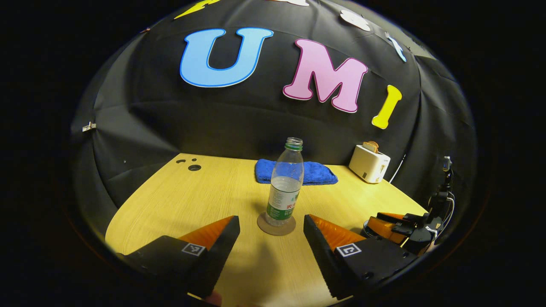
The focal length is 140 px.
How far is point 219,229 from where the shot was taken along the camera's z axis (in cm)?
10.6

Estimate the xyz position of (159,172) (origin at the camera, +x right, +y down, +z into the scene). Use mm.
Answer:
(-395, 62, 339)

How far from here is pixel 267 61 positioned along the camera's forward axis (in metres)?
0.375

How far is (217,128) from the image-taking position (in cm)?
50.5

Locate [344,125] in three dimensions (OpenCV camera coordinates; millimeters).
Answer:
(305, -157, 553)

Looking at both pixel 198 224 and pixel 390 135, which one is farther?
pixel 390 135

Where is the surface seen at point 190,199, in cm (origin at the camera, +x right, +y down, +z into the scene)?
(-21.7, 12.4, 28.5)

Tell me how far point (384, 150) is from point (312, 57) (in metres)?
0.713

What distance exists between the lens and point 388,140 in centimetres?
61.3

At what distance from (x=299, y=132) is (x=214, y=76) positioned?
1.365ft

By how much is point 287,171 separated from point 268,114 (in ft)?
1.130

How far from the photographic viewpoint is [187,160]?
18.64 inches

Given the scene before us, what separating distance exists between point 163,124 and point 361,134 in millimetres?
939

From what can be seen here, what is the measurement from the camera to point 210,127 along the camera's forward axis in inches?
19.56

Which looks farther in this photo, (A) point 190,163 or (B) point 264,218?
(A) point 190,163

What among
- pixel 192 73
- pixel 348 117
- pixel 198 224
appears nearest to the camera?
pixel 198 224

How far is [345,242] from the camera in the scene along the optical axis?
0.079 meters

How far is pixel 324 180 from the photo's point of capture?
0.497 m

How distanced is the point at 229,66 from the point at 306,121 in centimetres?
38.1

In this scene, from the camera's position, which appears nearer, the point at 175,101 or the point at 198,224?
the point at 198,224

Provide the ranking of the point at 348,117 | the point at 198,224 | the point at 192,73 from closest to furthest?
1. the point at 198,224
2. the point at 192,73
3. the point at 348,117

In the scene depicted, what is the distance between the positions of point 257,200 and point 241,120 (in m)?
0.334

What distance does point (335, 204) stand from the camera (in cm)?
37.3
